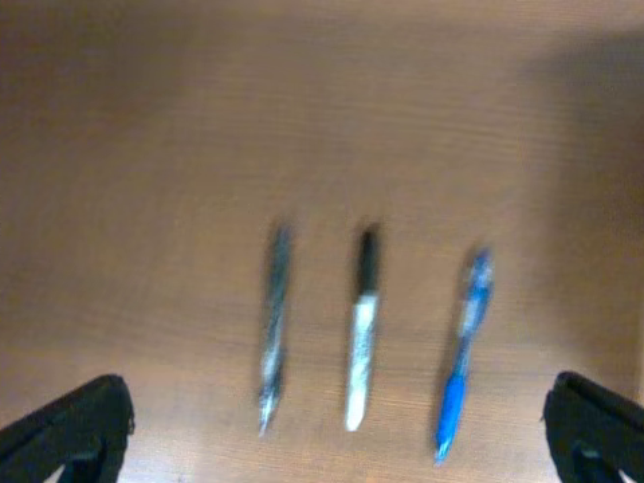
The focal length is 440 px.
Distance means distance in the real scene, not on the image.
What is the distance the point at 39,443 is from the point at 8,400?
1.084 ft

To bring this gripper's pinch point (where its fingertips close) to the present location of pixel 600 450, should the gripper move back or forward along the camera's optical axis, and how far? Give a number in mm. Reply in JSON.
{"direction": "back", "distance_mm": 21}

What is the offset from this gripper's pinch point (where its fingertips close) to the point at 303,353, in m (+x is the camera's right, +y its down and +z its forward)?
(-0.017, 0.045, 0.213)

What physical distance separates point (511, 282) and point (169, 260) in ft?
0.81

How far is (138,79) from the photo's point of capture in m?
0.35

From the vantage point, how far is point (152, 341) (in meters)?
0.32

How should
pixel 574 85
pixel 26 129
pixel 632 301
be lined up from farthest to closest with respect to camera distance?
pixel 26 129, pixel 574 85, pixel 632 301

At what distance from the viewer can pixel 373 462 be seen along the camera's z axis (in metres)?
0.29

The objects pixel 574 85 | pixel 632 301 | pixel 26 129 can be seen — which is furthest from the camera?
pixel 26 129

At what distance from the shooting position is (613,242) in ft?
0.96

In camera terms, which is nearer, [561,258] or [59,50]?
[561,258]

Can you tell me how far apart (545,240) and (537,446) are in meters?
0.14

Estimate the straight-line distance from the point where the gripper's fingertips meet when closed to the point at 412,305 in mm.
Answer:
217

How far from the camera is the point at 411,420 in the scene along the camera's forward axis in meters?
0.29

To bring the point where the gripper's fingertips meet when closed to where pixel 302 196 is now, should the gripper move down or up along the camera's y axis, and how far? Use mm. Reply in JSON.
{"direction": "up", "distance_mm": 67}

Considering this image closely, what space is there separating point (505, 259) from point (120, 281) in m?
0.28

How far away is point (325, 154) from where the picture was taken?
0.32 m

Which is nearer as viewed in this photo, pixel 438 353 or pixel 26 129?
pixel 438 353

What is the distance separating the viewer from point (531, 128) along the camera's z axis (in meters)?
0.31

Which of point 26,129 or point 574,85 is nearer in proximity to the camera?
point 574,85

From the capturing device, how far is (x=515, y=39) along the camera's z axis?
1.036 ft

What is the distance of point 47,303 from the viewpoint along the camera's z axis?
334 millimetres

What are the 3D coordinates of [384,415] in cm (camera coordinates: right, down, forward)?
(4.3, 12.0, 29.8)

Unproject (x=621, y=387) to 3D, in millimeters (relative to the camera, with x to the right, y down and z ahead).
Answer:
(204, 99, 282)

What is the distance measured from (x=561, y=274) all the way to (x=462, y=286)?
2.74 inches

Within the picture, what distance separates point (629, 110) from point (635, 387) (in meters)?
0.20

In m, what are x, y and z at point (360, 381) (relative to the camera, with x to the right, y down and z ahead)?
(0.026, 0.095, 0.294)
